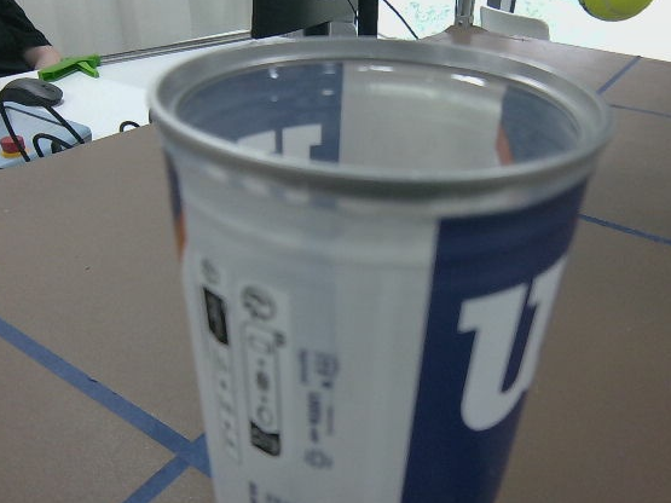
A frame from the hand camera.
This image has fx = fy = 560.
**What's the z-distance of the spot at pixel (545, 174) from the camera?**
3.4 inches

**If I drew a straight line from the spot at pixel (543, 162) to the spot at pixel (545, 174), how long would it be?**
0.1 inches

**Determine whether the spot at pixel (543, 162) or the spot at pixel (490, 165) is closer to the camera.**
the spot at pixel (543, 162)

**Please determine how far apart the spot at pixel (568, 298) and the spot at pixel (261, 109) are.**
13.6 inches

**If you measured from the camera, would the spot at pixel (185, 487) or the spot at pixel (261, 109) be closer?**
the spot at pixel (261, 109)

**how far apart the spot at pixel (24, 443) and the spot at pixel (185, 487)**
3.5 inches

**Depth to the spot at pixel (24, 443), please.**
11.3 inches

